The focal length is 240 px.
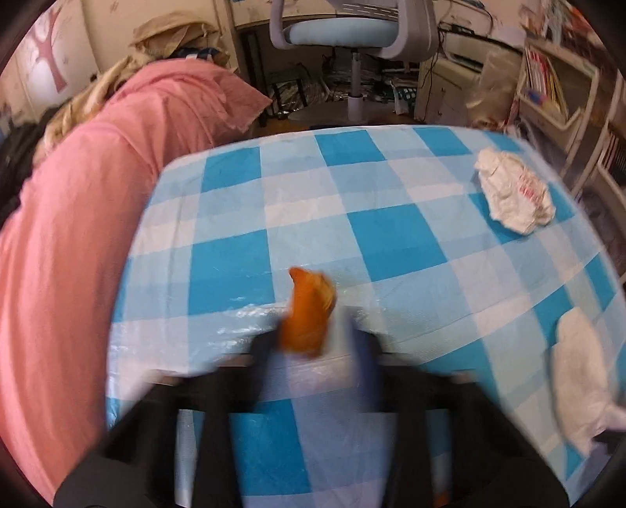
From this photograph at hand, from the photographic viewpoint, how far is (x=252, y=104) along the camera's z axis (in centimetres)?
49.3

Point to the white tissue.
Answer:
(583, 371)

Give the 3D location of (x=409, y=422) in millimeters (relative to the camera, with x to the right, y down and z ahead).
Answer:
(27, 46, 50)

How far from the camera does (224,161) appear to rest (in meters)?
0.210

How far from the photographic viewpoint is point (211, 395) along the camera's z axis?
6.0cm

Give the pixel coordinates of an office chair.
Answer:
(352, 27)

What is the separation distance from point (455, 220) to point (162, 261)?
0.218 meters

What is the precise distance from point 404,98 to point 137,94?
4.082ft

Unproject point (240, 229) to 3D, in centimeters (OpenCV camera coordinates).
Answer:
(-5.0, -1.7, 16.3)

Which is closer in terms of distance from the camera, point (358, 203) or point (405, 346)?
point (405, 346)

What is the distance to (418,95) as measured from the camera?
94.3 centimetres

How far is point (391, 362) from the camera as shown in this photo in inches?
3.08

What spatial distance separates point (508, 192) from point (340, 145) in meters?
0.157

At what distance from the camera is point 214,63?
434 mm

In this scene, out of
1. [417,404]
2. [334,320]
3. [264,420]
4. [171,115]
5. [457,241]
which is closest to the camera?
[417,404]

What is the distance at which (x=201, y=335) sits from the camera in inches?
4.79

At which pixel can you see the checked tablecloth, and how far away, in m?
[391, 242], 0.148 m

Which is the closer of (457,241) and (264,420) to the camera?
(264,420)

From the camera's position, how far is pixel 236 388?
0.226 ft

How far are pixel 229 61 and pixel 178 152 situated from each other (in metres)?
0.744

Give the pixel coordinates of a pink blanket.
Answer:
(98, 195)
